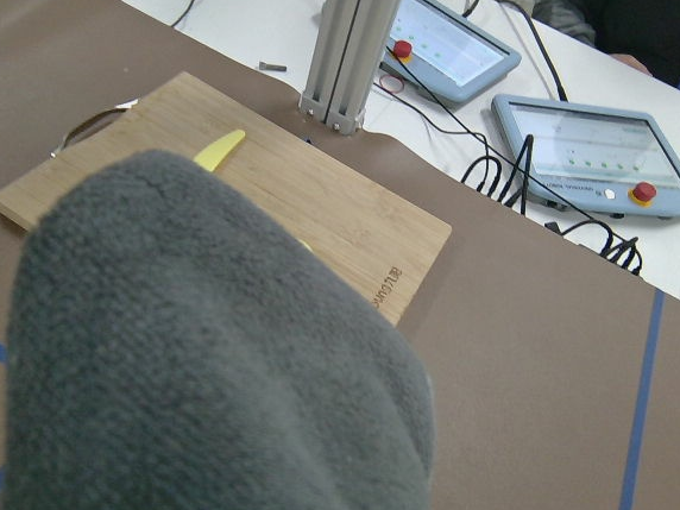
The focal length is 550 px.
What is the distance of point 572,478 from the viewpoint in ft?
1.40

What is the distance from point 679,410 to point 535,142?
0.45 meters

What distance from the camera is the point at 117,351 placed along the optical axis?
111 mm

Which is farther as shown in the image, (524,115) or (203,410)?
(524,115)

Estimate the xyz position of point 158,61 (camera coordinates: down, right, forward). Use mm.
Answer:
(-214, -200, 608)

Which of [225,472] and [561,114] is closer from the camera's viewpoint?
[225,472]

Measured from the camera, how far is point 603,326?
525mm

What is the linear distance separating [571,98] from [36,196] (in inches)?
33.49

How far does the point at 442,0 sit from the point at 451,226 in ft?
2.23

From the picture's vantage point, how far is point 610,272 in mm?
572

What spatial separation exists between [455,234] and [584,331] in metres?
0.15

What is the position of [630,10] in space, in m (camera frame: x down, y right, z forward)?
(-0.503, 0.597, 1.120)

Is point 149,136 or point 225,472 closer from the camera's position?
point 225,472

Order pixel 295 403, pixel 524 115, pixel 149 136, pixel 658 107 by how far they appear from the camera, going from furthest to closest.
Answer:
pixel 658 107
pixel 524 115
pixel 149 136
pixel 295 403

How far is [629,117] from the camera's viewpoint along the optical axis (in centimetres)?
90.6

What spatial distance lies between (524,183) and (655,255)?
0.26m

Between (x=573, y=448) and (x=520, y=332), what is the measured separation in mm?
106

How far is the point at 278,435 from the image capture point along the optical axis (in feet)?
0.38

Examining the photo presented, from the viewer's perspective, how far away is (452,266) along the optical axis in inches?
20.70

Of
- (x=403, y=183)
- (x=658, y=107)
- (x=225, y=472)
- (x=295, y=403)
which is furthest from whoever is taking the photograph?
(x=658, y=107)

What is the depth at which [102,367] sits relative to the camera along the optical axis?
0.361 ft

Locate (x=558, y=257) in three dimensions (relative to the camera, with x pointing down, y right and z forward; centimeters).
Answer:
(0.2, 22.6, 56.7)

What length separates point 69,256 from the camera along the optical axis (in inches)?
4.71
